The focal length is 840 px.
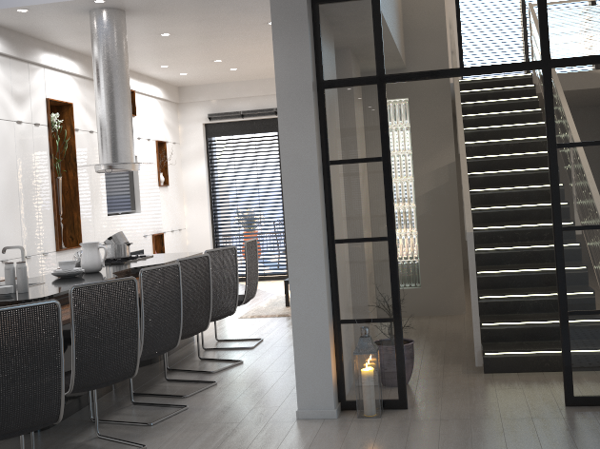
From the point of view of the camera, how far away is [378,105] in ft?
17.8

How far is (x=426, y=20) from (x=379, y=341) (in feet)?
6.85

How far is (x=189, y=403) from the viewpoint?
6.02 metres

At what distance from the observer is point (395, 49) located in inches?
212

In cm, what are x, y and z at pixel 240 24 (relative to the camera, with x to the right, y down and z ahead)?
(-66, -223, 928)

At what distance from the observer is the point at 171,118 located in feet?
45.4

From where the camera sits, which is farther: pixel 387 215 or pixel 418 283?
pixel 418 283

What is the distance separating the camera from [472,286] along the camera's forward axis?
20.9ft

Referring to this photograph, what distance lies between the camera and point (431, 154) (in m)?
9.17

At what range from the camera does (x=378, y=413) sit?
210 inches

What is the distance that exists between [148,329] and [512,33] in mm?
2998

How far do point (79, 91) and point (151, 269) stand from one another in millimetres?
5536

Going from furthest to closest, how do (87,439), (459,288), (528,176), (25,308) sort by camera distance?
(459,288) → (528,176) → (87,439) → (25,308)

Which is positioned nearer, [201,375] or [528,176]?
[201,375]

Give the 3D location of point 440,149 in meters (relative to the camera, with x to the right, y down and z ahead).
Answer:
(1.52, -0.81, 9.15)

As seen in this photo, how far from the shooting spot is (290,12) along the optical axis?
5.30 m

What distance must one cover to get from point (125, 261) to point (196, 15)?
265 cm

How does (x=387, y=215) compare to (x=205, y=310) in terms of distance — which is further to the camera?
(x=205, y=310)

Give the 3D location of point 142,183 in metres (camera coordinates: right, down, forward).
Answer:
(-2.32, -0.61, 12.38)

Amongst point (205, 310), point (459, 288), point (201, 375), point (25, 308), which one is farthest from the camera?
point (459, 288)

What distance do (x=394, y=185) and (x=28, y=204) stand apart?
3.99 metres

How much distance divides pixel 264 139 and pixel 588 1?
31.0ft

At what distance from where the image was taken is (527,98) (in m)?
9.86
